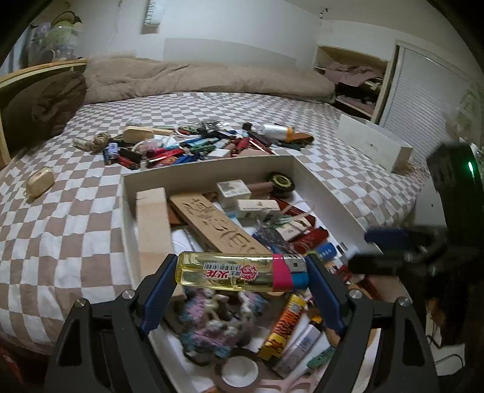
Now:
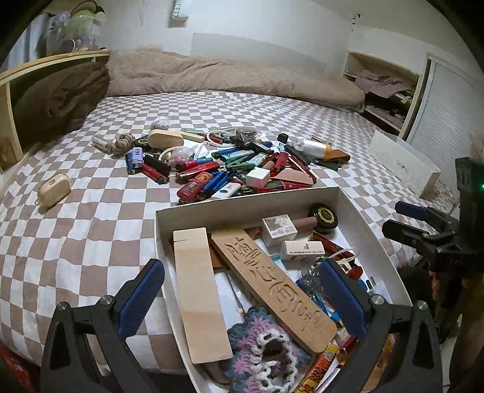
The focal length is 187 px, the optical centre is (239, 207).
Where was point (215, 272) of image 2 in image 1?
[174, 228]
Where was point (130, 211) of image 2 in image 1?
[106, 191]
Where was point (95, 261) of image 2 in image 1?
[74, 230]
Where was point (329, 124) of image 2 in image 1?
[297, 114]
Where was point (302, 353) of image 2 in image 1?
[258, 298]
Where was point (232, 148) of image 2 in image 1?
[198, 137]
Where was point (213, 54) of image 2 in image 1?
[185, 57]
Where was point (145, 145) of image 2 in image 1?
[120, 141]
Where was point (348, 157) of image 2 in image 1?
[311, 138]
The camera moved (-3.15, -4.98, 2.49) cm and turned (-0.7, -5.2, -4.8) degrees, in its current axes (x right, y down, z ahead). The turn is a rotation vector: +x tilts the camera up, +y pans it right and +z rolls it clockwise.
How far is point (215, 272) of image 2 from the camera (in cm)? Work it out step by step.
In image 1: (174, 228)
Lens distortion: small
Corrected for the turn = (174, 228) rotated by (0.7, 5.2, 4.8) degrees = (191, 220)
Shift in y = 220 - 272 = -52 px
Pixels from centre = 220 - 207 = 13 px
Depth = (focal length * move down - pixels from centre * move ahead) / shift = (187 * (-4.98) - 13 * 2.49) / (-52) = (-931.26 - 32.37) / (-52) = -963.63 / (-52) = 18.5 cm
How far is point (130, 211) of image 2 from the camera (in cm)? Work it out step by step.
In image 1: (106, 191)
Lens distortion: too large to triangulate
Depth: about 23.0 cm
